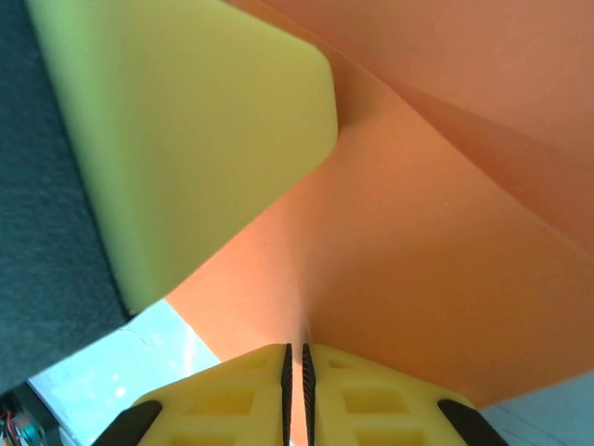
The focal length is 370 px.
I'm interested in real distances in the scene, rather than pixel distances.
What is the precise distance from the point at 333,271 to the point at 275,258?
0.054 ft

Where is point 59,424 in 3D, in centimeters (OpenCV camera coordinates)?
(-18.4, 15.7, 28.5)

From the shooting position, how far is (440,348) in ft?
0.237

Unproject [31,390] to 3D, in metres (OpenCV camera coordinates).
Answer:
(-0.220, 0.140, 0.304)

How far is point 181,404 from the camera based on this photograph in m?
0.062

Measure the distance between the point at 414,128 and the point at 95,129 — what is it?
0.164ft

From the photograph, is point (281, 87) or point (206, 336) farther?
point (206, 336)

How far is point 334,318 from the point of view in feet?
0.282

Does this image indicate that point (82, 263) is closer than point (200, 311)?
Yes

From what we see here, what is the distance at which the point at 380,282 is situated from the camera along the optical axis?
76 millimetres

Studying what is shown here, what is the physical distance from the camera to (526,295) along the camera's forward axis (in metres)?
0.060

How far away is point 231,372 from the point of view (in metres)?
0.074

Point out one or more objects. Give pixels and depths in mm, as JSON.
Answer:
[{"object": "sheet", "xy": [418, 251], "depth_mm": 69}]

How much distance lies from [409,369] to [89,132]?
75mm

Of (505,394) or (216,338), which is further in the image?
(216,338)

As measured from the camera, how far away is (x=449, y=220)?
0.064 meters

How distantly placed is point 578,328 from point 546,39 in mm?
44

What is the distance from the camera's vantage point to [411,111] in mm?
62
